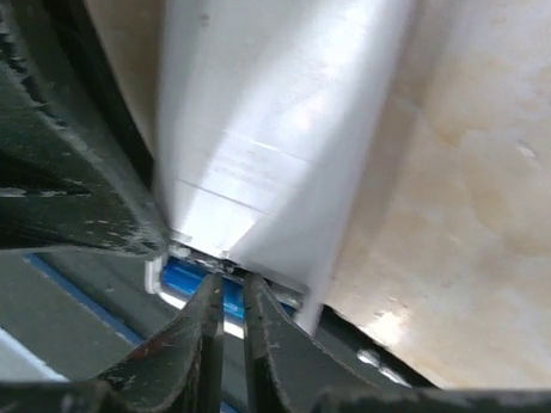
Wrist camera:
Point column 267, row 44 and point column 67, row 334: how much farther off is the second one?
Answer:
Something like 98 millimeters.
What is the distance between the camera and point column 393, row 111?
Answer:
126 millimeters from the camera.
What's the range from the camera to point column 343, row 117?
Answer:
114 millimeters.
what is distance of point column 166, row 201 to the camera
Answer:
Maybe 140 millimeters.
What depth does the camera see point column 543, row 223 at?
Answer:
It's roughly 124 millimeters from the lens.
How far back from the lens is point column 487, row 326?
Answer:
142 millimeters from the camera.
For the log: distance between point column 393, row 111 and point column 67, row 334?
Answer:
My estimate is 160 millimeters.
